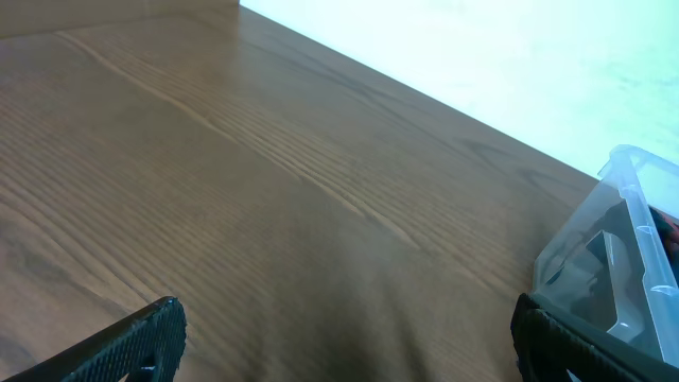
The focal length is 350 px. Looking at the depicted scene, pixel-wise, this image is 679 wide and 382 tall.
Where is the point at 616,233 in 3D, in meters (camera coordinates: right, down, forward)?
(0.195, 0.030, 0.242)

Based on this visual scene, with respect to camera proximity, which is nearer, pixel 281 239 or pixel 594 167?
pixel 281 239

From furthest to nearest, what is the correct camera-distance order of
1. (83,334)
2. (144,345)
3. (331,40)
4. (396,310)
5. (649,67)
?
(331,40)
(649,67)
(396,310)
(83,334)
(144,345)

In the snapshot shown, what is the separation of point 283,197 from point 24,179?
0.200 m

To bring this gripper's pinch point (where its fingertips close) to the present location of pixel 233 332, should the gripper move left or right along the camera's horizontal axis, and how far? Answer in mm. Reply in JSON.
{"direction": "left", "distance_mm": 70}

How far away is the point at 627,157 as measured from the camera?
274 mm

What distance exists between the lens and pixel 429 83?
588mm

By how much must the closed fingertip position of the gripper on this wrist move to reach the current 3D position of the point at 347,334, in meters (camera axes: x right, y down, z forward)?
(0.005, 0.069, 0.150)

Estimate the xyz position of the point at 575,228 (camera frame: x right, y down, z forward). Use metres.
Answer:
(0.213, 0.034, 0.312)

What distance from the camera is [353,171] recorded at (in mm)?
385

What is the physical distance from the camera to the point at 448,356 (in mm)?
256

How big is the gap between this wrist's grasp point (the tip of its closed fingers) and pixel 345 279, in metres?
0.187

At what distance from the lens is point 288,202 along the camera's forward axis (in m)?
0.324

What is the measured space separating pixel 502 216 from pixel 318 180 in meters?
0.220

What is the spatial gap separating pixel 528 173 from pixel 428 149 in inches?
6.23

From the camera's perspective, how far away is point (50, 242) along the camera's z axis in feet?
0.766

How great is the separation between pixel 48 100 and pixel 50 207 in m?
0.148

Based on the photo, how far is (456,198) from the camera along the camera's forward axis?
0.400 meters

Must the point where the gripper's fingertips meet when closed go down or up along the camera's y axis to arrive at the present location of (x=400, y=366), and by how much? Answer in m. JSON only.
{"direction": "down", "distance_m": 0.089}

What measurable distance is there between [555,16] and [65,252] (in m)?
0.606

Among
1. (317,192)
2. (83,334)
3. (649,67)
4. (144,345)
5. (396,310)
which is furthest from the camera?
(649,67)

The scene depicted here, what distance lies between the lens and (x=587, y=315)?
244 mm

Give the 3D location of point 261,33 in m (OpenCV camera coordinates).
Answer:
(-0.140, -0.275, 0.598)

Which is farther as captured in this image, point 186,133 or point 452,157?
point 452,157

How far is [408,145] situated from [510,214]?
15.1cm

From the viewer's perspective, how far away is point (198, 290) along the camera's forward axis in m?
0.239
